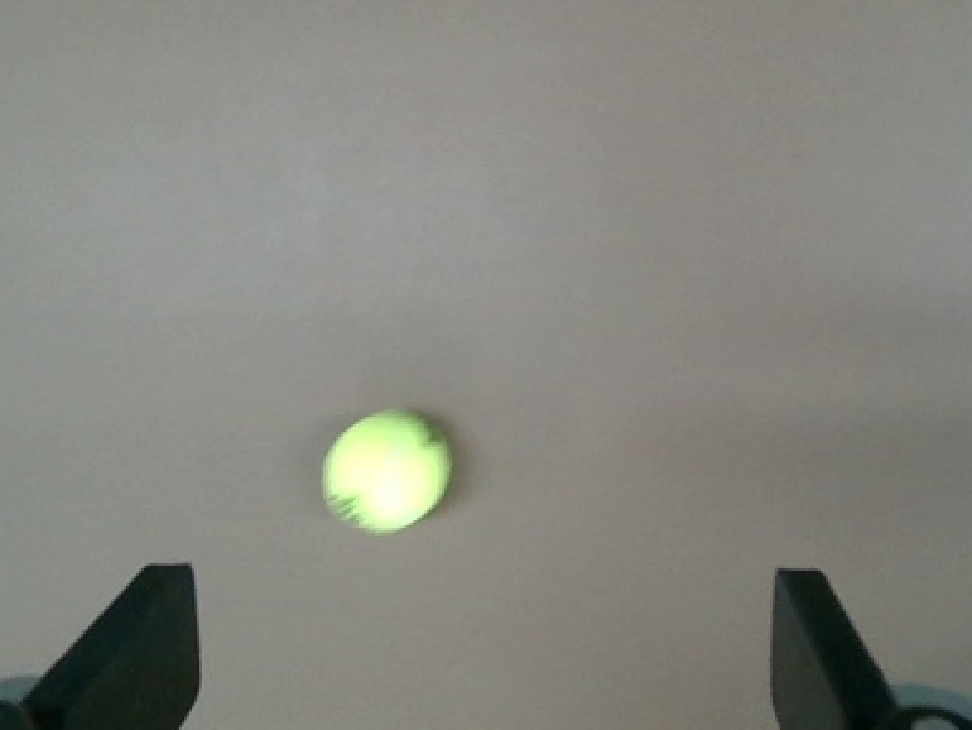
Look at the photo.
fingertips to the tennis ball, forward component along the tool axis only?

15.2 inches

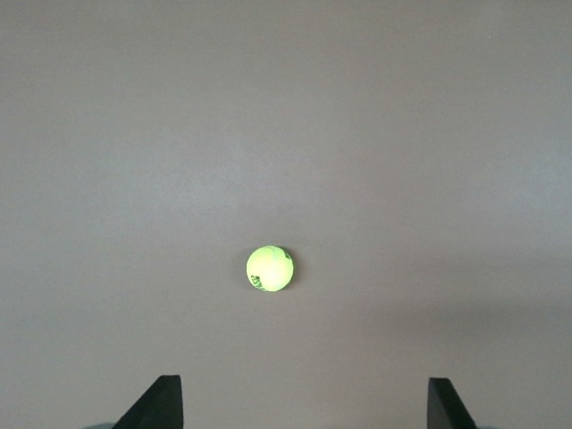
fingertips to the tennis ball near (270,265), forward component along the tool axis only?

16.9 inches

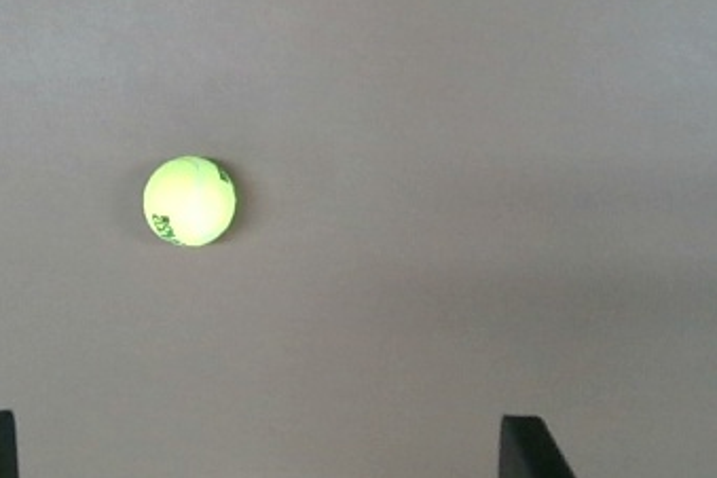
fingertips to the tennis ball near (191,195), forward component along the tool axis only?

16.9 inches

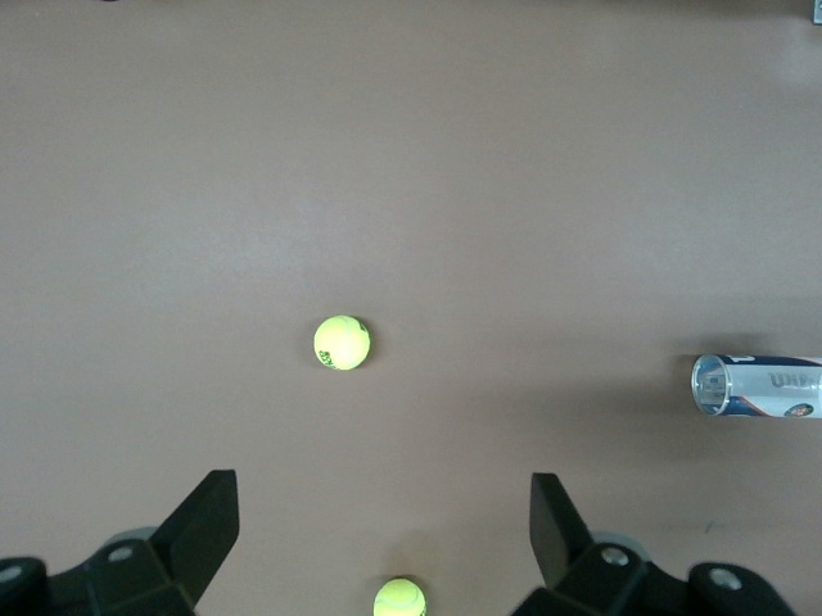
fingertips to the tennis ball near (341,339), forward component along the tool axis only?

16.9 inches

